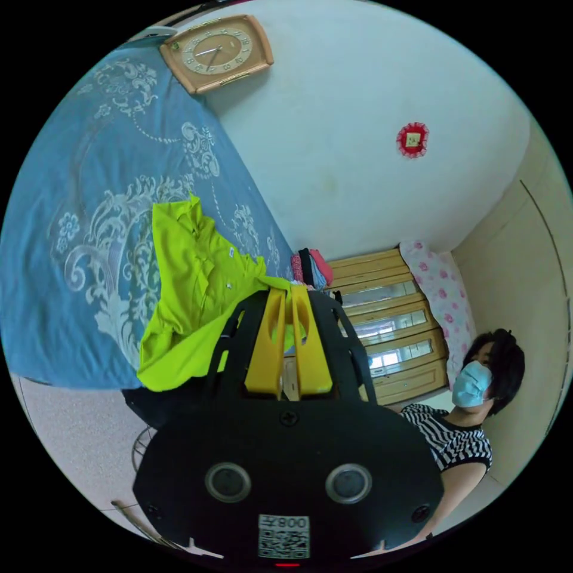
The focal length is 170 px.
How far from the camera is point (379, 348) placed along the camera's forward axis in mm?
1730

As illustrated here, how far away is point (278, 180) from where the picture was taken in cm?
97.6

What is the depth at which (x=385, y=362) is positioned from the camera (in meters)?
1.665

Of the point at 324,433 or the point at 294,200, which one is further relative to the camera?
the point at 294,200

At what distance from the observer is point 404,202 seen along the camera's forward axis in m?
1.197

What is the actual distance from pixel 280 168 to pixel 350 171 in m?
0.482

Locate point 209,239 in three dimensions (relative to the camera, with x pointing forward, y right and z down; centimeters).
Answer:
(44.9, -23.6, -15.2)

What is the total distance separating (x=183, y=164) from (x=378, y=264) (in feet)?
7.212

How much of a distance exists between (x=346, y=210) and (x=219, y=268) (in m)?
1.275

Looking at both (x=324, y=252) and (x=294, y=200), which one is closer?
(x=294, y=200)

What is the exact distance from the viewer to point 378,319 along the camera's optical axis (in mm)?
1838

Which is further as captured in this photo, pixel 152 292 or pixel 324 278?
pixel 324 278

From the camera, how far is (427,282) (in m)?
1.676

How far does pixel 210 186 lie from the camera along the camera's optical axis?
486mm

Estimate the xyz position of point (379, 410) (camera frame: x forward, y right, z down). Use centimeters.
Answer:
(4.6, 3.3, 4.4)

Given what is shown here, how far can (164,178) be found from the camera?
0.283 meters

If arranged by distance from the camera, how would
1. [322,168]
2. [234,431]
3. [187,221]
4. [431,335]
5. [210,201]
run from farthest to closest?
[431,335], [322,168], [210,201], [187,221], [234,431]

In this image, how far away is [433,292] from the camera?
1614mm

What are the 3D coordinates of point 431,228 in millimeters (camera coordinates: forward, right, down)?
(1548, 1778, -783)

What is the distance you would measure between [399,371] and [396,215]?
1722 mm

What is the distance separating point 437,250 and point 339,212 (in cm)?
216.3

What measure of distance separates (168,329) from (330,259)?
2.139 m

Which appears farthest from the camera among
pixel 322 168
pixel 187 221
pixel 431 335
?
pixel 431 335
